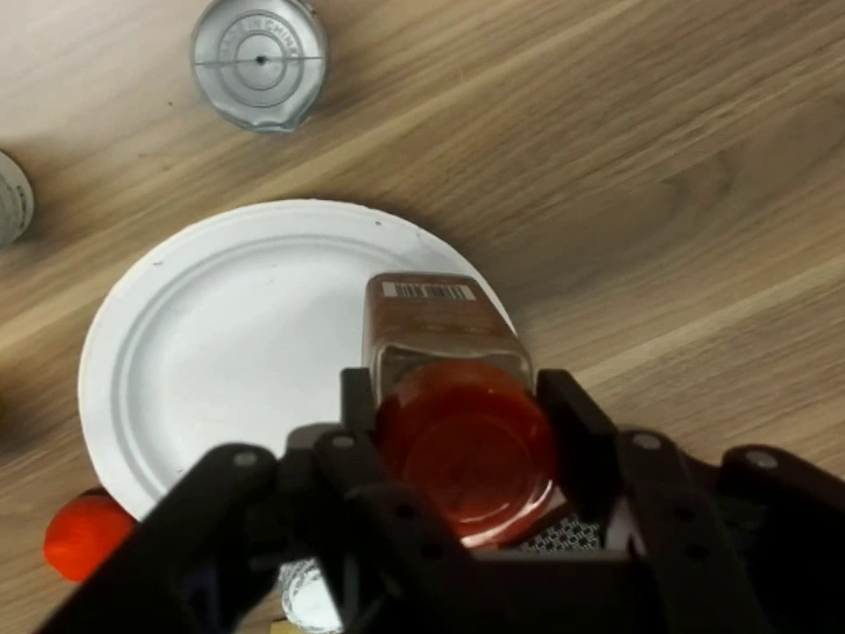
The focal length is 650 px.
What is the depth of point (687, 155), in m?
0.289
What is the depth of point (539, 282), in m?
0.313
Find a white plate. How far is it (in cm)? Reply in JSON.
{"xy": [230, 351], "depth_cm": 32.2}
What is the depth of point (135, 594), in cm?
8.6
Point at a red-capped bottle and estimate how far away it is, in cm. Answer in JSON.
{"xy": [453, 374], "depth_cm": 14.9}
